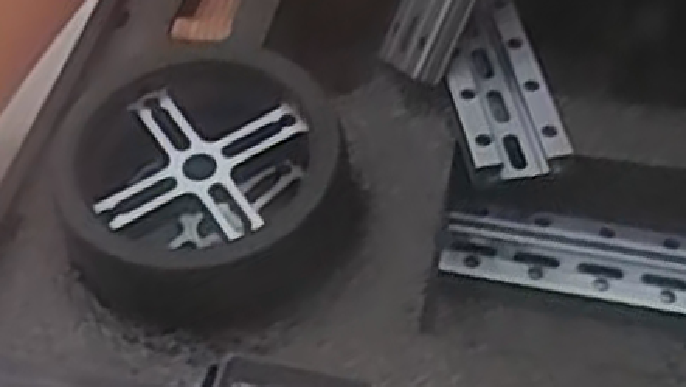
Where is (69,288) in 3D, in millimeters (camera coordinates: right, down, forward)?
(-62, 21, 260)

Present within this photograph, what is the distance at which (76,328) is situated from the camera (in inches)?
9.94

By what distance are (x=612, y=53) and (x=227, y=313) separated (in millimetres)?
159

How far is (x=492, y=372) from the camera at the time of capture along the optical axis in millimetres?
240

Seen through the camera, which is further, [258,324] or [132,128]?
[132,128]

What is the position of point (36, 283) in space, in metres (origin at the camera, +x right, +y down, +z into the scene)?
(-0.070, 0.021, 0.262)

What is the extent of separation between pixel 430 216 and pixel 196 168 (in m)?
0.055

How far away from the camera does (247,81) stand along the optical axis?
272mm

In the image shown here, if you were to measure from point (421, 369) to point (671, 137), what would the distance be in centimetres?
9.0

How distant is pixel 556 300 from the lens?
0.941 feet

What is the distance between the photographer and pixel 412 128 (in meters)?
0.290

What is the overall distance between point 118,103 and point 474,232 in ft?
0.311

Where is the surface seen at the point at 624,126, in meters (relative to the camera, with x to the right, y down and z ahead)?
(0.069, -0.016, 0.285)

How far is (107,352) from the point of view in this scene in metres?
0.247

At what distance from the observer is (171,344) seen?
0.248m

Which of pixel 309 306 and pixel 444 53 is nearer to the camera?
pixel 309 306

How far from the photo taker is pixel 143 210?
0.839 feet

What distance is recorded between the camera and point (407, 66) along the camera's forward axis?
0.945 feet

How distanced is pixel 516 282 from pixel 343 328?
57 millimetres

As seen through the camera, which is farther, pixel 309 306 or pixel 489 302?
pixel 489 302

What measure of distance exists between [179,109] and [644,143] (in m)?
0.113
